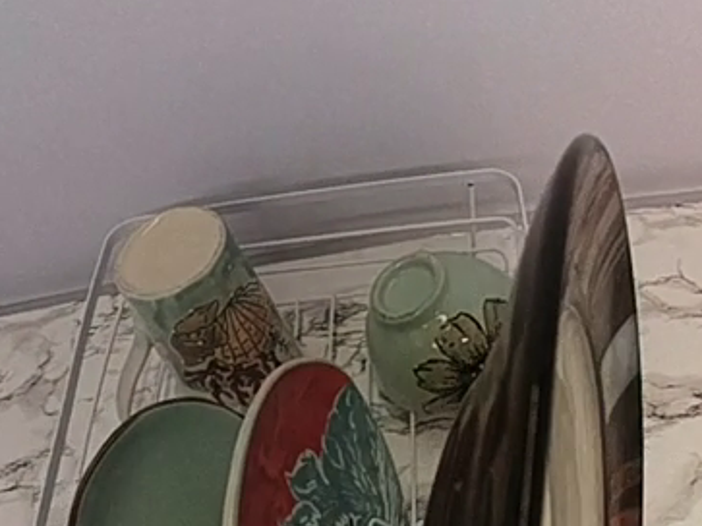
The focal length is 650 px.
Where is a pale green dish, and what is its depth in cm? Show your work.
Pixel: (439, 304)
Edge pixels: (389, 400), (465, 254)
Apparent span = √((465 − 389)² + (400 − 254)²) = 165 px
Real span ≈ 10.9 cm
Depth = focal length × real span ÷ apparent span = 650 × 10.9 ÷ 165 = 42.9 cm
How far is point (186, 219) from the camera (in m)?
0.377
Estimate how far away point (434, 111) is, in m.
0.487
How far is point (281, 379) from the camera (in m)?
0.264
